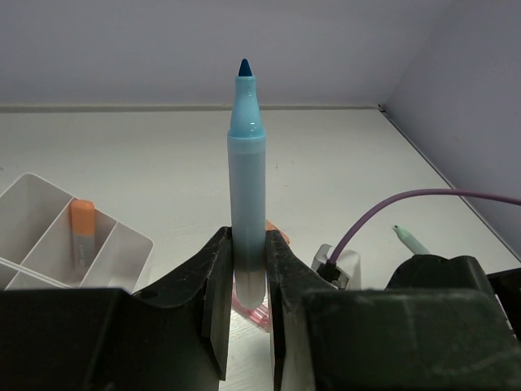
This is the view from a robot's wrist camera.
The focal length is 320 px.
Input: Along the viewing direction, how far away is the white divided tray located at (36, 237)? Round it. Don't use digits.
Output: Thirty-seven centimetres.
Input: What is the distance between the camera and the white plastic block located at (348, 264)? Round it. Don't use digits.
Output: Thirty-three centimetres.
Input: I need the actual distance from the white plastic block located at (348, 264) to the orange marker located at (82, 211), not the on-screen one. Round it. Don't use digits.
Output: Twenty-nine centimetres.
